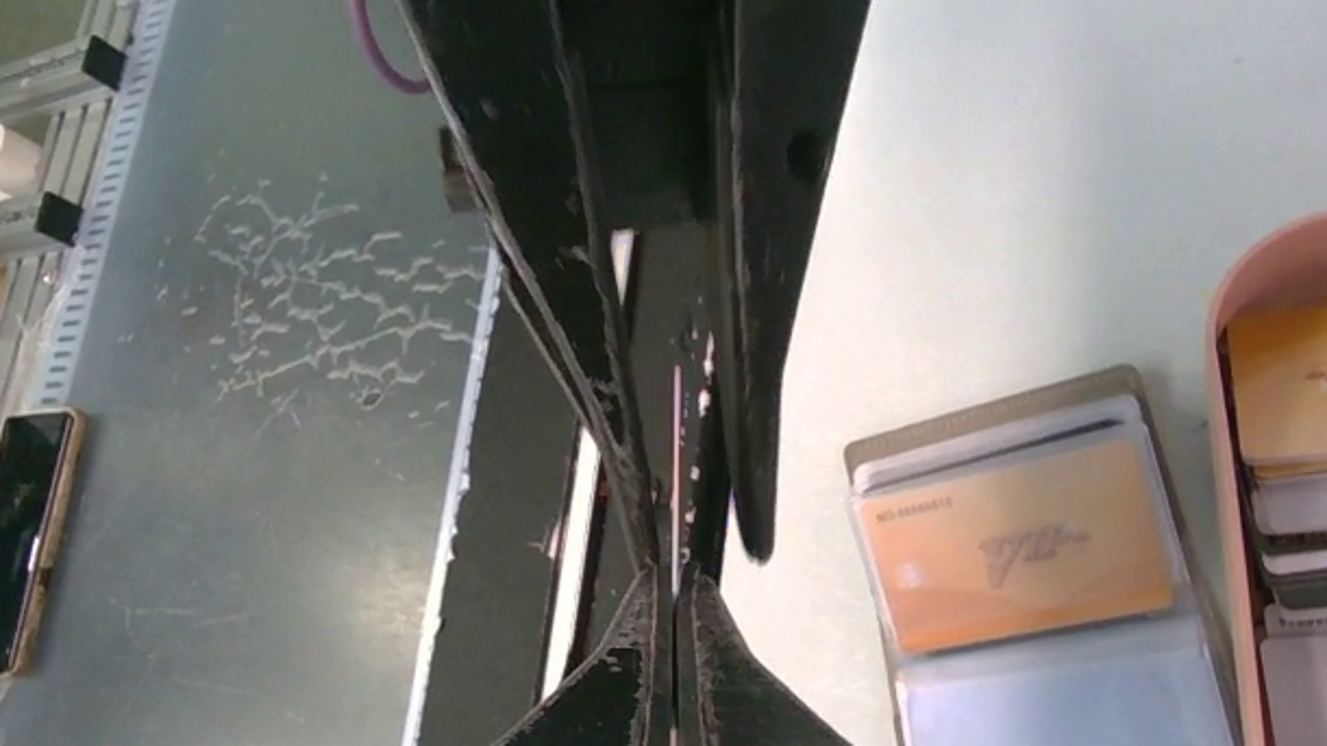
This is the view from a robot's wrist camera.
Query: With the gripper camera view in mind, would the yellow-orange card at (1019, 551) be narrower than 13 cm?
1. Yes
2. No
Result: 1
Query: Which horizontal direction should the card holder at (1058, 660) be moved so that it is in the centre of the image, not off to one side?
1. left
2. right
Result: 1
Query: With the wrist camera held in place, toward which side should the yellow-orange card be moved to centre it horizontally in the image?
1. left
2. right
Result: 1
